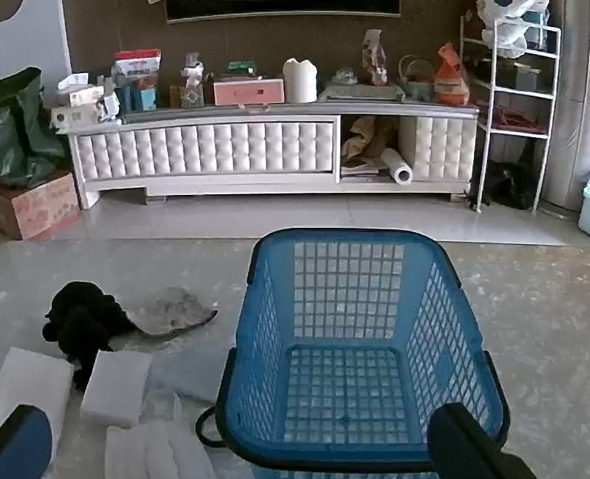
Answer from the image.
the spot at (299, 125) or the spot at (301, 467) nearer to camera -> The spot at (301, 467)
Depth difference? the spot at (205, 474) vs. the spot at (504, 474). (Unit: meters) -> Roughly 0.25 m
Give an estimate of the distance between the spot at (529, 52) and the spot at (318, 143). (Unit: meters) -> Roughly 0.96 m
